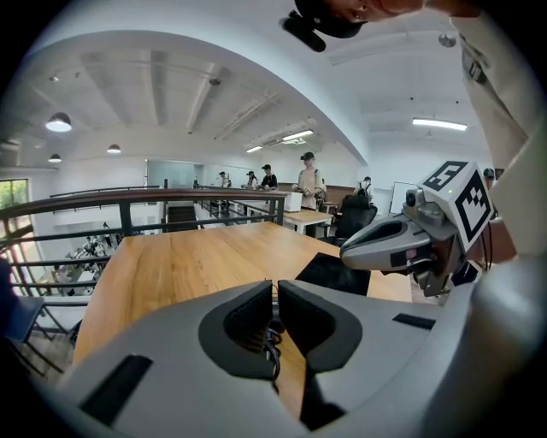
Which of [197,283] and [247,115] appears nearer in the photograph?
[197,283]

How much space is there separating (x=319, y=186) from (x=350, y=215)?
28.47 inches

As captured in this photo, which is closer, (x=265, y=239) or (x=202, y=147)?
(x=265, y=239)

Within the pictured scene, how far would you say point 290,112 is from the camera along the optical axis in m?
3.105

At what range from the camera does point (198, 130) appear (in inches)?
172.10

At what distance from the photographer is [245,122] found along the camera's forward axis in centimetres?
384.1

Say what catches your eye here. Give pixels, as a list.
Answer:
- cord (272, 341)

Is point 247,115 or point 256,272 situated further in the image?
point 247,115

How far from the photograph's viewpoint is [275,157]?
5787 millimetres

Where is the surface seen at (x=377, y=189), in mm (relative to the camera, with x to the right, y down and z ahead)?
(3091, -848, 3238)

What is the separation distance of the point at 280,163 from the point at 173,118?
4.749 m

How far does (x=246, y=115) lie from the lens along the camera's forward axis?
10.593 feet

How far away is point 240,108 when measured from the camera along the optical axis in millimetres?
3162

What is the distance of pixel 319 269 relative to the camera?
436 mm

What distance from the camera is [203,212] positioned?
409.6 centimetres

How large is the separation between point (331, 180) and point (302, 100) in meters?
3.631

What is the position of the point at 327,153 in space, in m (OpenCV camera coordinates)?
(1.988, -2.390, 4.327)

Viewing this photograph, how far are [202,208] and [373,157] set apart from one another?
594.8cm
